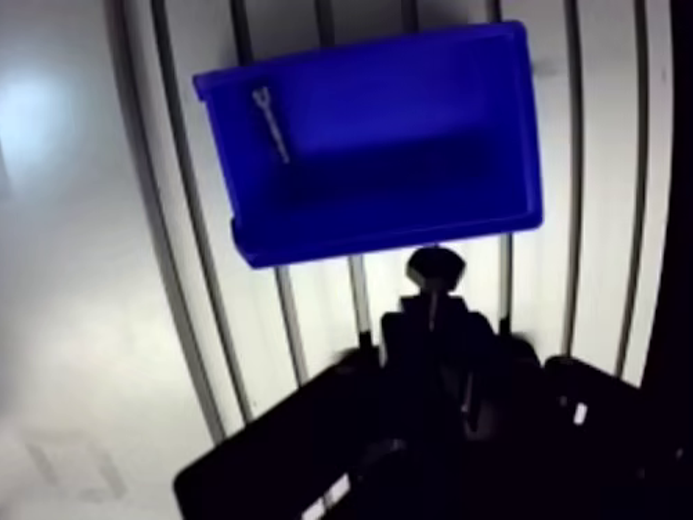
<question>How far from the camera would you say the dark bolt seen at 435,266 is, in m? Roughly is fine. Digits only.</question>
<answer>0.18</answer>
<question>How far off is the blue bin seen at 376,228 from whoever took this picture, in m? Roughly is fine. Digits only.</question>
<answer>0.28</answer>
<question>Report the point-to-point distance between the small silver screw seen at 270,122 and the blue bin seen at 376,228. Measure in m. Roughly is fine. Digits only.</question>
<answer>0.09</answer>
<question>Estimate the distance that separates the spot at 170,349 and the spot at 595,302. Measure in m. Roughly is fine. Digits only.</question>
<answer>0.31</answer>
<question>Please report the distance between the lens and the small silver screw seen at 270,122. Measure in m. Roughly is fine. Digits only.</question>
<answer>0.30</answer>
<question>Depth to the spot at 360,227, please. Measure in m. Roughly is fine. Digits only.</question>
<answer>0.28</answer>
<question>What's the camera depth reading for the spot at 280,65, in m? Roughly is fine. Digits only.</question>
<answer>0.23</answer>
